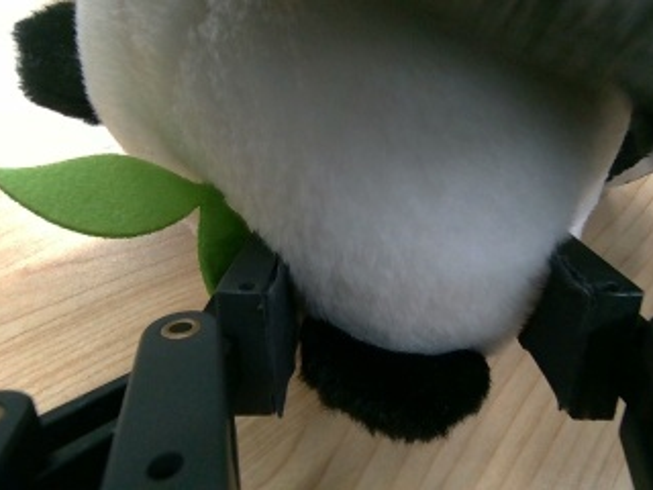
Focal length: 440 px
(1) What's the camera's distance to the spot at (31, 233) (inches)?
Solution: ~6.2 inches
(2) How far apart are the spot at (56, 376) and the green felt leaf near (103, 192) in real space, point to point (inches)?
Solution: ~2.2 inches
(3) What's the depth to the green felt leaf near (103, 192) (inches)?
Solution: ~4.2 inches
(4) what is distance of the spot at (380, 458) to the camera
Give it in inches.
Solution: ~4.9 inches
